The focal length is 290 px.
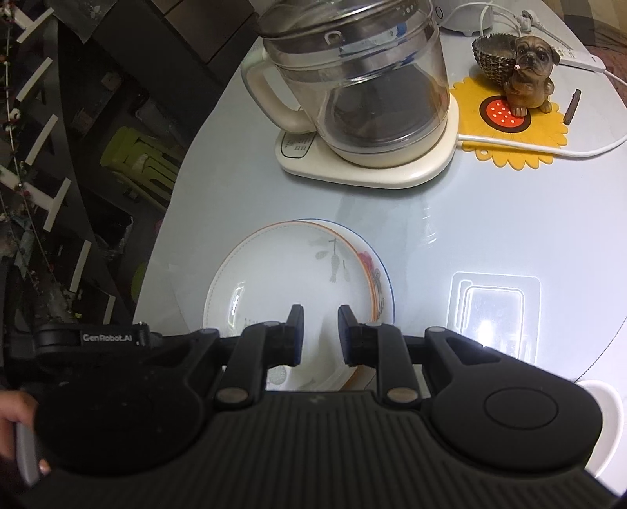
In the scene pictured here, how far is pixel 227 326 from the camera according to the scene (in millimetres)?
297

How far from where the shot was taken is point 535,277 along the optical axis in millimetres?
220

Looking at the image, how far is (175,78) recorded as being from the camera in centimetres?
123.8

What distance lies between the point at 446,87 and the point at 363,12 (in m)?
0.13

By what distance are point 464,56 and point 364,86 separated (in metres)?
0.31

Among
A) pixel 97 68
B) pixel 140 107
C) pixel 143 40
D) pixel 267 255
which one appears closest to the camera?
pixel 267 255

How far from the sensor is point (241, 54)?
4.210ft

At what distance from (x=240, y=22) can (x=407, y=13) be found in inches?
60.20

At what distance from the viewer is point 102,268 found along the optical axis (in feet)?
4.43

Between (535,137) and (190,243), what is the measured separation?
0.52 meters

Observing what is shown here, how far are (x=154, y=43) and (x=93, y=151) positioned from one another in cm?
121.1

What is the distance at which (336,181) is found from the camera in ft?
1.07

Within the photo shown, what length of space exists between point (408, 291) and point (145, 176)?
1.63 m

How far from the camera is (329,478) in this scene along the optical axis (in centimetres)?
3.4

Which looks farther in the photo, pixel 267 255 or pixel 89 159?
pixel 89 159

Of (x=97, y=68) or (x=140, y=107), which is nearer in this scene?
(x=97, y=68)

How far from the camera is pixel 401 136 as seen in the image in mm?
254

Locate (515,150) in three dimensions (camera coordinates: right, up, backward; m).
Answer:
(0.233, 0.104, -0.272)

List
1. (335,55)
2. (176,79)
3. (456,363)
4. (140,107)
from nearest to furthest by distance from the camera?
(456,363), (335,55), (176,79), (140,107)

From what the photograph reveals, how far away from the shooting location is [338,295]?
27.0cm

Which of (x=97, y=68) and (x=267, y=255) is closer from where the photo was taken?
(x=267, y=255)

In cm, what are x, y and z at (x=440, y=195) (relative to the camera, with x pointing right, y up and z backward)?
(13.4, 4.7, -29.4)

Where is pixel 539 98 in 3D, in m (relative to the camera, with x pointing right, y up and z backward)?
(0.273, 0.173, -0.247)
